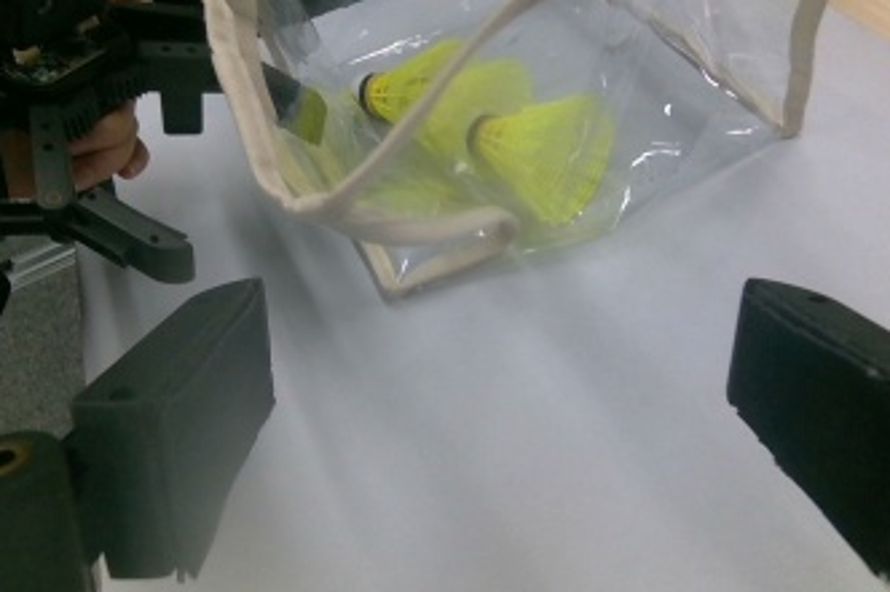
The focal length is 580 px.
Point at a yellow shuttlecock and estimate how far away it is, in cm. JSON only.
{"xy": [390, 89], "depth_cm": 34.2}
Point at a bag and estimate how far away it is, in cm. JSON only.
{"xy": [440, 156], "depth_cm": 32.2}
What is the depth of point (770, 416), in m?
0.088
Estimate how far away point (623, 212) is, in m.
0.307
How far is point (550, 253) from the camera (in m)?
0.298
